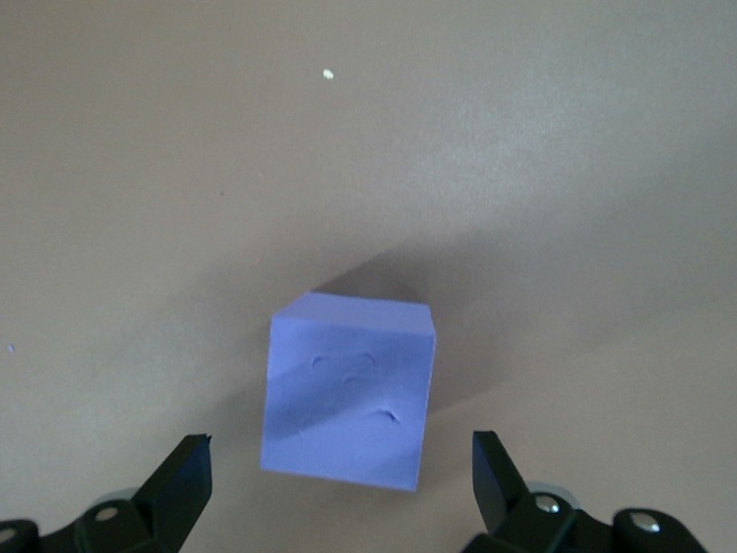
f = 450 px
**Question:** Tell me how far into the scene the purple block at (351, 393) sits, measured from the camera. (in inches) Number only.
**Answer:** 6.4

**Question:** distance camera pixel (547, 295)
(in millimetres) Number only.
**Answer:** 209

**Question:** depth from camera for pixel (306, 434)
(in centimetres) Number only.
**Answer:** 16.6

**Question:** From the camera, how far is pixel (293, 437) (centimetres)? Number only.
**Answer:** 16.7

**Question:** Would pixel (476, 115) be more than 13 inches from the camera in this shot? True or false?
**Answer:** false

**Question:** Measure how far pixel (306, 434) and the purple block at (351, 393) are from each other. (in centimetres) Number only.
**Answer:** 2.4

